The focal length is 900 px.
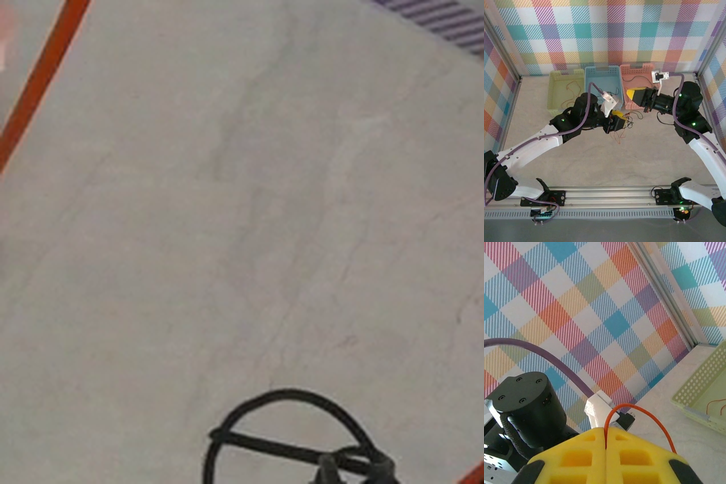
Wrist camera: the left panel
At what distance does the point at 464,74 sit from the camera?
59.9 cm

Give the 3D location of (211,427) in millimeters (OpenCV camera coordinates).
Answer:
(-13, 84, 410)

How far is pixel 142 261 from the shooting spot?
0.46 meters

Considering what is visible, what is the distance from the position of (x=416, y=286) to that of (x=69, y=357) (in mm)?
183

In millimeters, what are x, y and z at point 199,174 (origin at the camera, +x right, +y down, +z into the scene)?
(-22, -37, 502)

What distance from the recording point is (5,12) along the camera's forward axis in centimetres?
43.0

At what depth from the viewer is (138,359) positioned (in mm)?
426

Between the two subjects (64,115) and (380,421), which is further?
(64,115)

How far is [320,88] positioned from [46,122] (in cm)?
16.9

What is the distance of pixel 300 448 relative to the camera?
0.41 metres

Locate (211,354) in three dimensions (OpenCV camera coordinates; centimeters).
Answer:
(-1.4, 5.4, 43.3)

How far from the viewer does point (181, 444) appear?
403 millimetres

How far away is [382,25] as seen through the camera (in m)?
0.61

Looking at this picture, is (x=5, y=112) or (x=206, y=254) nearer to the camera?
(x=206, y=254)

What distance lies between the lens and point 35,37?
54.6 centimetres

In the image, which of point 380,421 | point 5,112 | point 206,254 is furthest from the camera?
point 5,112

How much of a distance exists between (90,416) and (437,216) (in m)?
0.23

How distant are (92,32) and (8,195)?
0.14 m

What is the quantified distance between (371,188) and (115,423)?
0.671 feet

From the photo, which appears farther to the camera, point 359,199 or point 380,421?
point 359,199

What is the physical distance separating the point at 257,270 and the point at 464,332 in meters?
0.11

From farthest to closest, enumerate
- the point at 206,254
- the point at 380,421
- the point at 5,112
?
the point at 5,112, the point at 206,254, the point at 380,421

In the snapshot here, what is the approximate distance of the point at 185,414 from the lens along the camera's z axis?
0.41 metres
